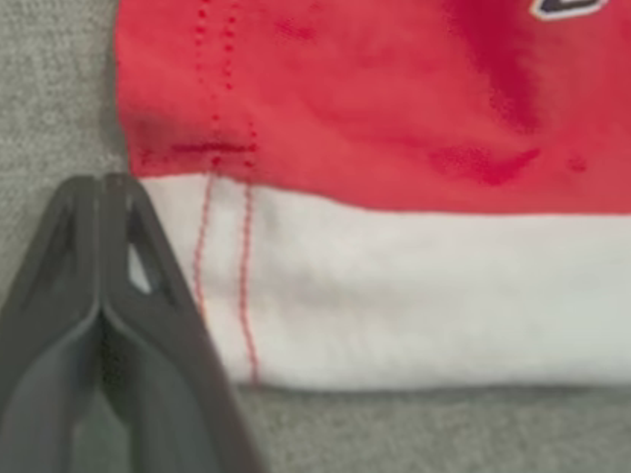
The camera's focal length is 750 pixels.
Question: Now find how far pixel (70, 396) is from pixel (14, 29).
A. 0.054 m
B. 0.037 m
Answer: A. 0.054 m

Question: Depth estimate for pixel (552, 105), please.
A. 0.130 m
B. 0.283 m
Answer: A. 0.130 m

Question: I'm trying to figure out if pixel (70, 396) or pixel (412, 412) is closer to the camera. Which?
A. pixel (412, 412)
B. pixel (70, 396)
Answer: B. pixel (70, 396)

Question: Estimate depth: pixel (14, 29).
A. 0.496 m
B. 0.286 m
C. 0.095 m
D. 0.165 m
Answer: C. 0.095 m

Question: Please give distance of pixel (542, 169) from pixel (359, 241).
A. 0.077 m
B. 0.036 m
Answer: B. 0.036 m

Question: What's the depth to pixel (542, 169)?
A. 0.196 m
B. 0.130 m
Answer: B. 0.130 m

